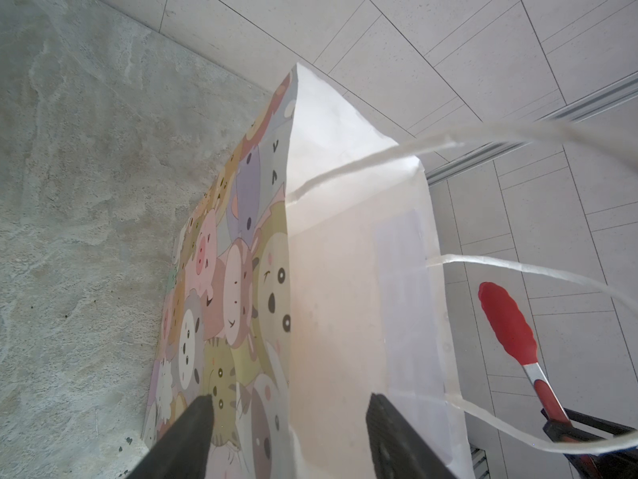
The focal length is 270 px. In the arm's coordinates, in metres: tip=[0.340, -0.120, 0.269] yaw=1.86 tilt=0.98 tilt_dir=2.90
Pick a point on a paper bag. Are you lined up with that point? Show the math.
Paper bag: at (273, 280)
Where the gripper would land if it went straight down: (276, 406)
Offset right in the picture: about -0.005 m
Offset up in the picture: about 0.043 m
Picture right, in the arm's axes = (cos(yaw), sin(yaw)) = (cos(1.86), sin(1.86)) = (-0.285, 0.958)
Picture up, in the arm's axes = (-sin(yaw), cos(yaw)) = (-0.958, -0.285)
Move = offset right * picture right + offset up * picture up = -0.005 * (-0.285, 0.958) + 0.043 * (-0.958, -0.285) = (-0.040, -0.017) m
Goal = tip + move = (0.340, -0.120) + (-0.040, -0.017) = (0.300, -0.137) m
Length of the move = sqrt((-0.040)^2 + (-0.017)^2) = 0.043 m
Lined up (within 0.02 m)? 0.043 >= 0.02, so no
